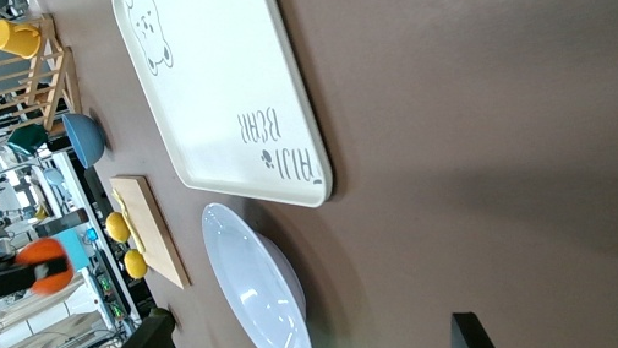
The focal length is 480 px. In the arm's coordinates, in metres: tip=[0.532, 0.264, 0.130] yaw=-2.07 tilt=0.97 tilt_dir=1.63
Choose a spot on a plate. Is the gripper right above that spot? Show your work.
Plate: at (258, 281)
Spot straight below the gripper: (522, 178)
Error right in the image ≈ -0.287 m
Error up in the image ≈ -0.308 m
Image right, in the arm's axes = (cos(yaw), sin(yaw)) = (cos(-2.07), sin(-2.07)) = (-0.479, -0.878)
Image up, in the arm's axes = (-sin(yaw), cos(yaw)) = (0.878, -0.479)
Move = error right * image right + error up * image up = -0.287 * (-0.479, -0.878) + (-0.308) * (0.878, -0.479) = (-0.133, 0.400) m
Goal = tip + move = (0.532, 0.264) + (-0.133, 0.400) = (0.399, 0.664) m
Length of the move = sqrt((-0.133)^2 + 0.400^2) = 0.422 m
Lined up (within 0.02 m)? 0.422 >= 0.02, so no
